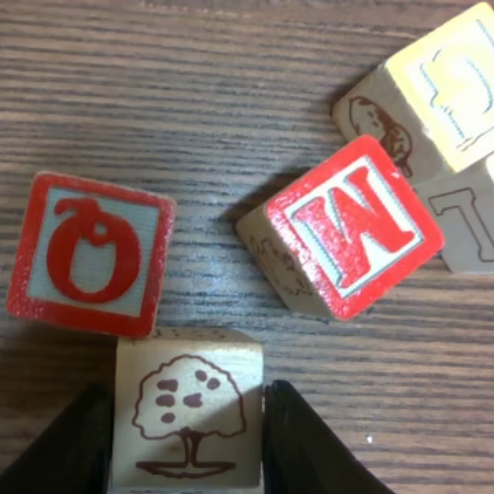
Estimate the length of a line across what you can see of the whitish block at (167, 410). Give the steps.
Physical size: about 2.9 cm
Opposite edges: (116, 409), (261, 412)
Size in pixels = sqrt((261 - 116)^2 + (412 - 409)^2) = 145 px
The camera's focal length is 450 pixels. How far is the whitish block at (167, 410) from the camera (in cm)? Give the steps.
Depth = focal length * physical size / size in pixels = 450 * 2.9 / 145 = 9.0 cm
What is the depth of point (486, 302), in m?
0.129
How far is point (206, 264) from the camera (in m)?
0.123
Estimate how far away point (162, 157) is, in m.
0.124
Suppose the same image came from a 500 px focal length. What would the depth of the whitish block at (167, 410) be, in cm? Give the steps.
Depth = focal length * physical size / size in pixels = 500 * 2.9 / 145 = 10.0 cm
